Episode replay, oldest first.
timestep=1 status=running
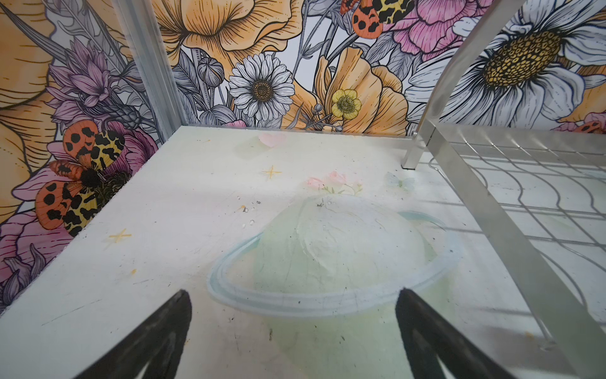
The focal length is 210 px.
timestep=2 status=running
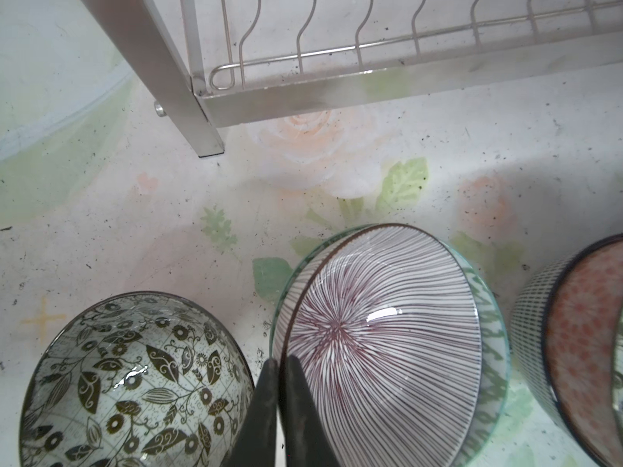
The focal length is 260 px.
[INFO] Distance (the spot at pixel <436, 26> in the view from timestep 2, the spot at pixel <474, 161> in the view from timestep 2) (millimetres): 110
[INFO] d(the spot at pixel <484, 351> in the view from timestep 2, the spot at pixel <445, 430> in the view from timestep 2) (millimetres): 37
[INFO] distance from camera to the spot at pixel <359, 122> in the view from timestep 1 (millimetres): 449
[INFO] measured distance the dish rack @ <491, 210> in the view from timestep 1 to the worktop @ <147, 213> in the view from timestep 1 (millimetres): 368
